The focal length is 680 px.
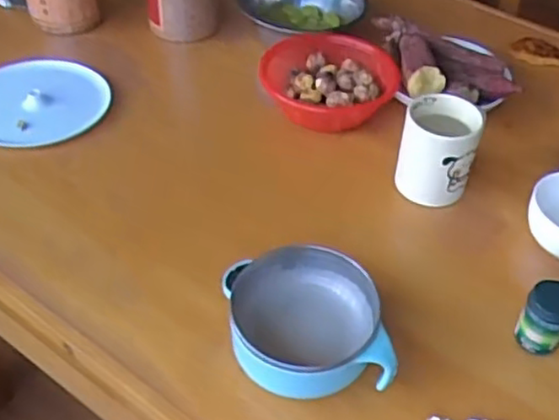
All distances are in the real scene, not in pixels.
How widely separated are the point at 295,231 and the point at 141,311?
0.621 feet

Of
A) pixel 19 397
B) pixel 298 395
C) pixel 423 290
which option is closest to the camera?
pixel 298 395

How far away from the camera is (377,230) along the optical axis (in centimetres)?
74.7

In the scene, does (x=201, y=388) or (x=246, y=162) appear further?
(x=246, y=162)

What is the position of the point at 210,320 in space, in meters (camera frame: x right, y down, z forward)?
(-0.065, 0.105, 0.650)

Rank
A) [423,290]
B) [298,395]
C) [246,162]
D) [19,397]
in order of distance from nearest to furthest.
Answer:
[298,395] < [423,290] < [246,162] < [19,397]

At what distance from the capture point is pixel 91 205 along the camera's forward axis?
733 mm

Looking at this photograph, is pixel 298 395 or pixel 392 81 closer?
pixel 298 395

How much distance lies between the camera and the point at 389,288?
68.0cm

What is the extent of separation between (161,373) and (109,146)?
31.9cm

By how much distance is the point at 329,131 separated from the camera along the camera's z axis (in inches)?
33.37

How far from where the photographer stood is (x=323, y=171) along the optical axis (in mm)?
809

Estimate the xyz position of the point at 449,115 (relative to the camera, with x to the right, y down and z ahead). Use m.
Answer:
(0.194, -0.108, 0.755)

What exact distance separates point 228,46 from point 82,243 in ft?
1.302

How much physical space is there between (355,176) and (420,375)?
28.2 centimetres

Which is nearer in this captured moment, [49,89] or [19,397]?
[49,89]

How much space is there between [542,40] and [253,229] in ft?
2.028

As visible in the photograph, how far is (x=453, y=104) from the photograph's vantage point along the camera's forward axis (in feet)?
2.469

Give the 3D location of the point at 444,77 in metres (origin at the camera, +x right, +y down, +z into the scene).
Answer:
(0.210, -0.169, 0.842)

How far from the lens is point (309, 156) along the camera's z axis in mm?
822

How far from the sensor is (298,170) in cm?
80.3

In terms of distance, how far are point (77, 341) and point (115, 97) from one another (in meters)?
0.378

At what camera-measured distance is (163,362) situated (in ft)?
2.003
